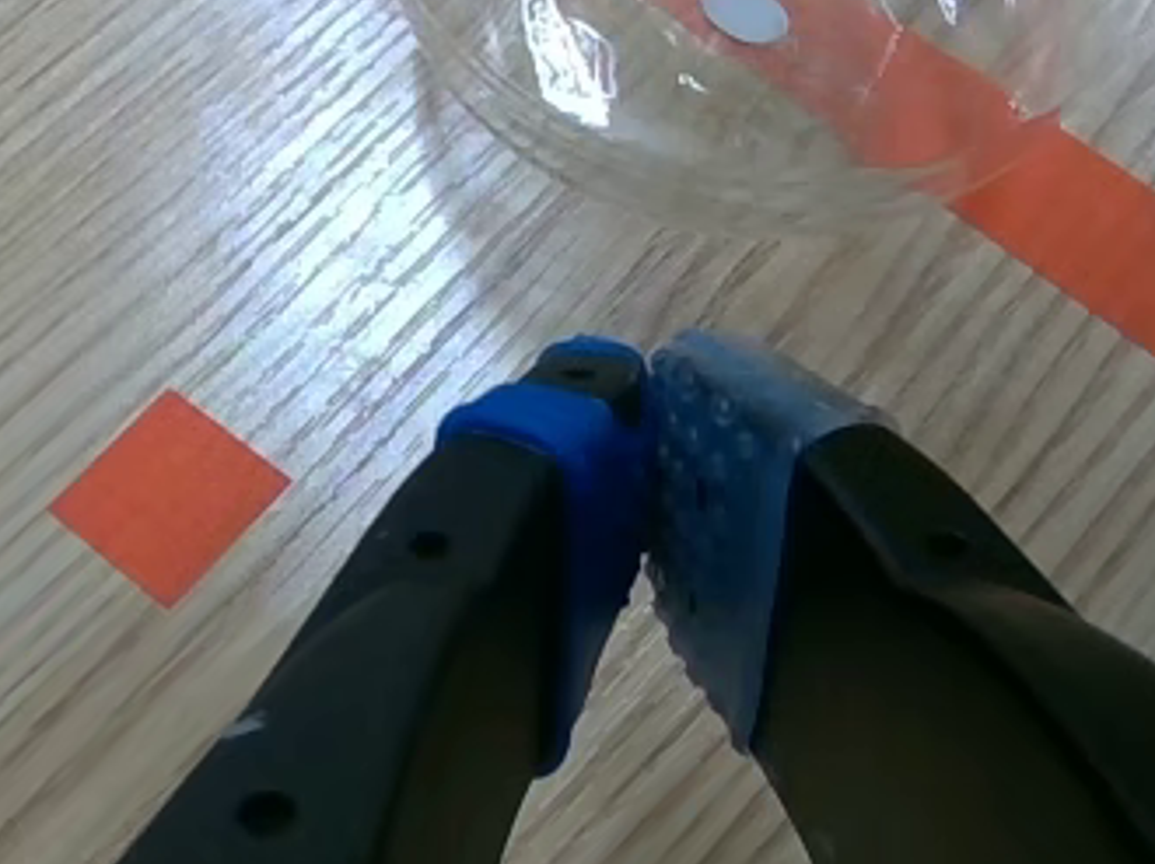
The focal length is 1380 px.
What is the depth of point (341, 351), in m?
0.165
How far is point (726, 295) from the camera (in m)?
0.167
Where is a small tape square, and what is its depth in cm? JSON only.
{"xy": [173, 491], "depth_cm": 15.8}
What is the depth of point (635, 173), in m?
0.175
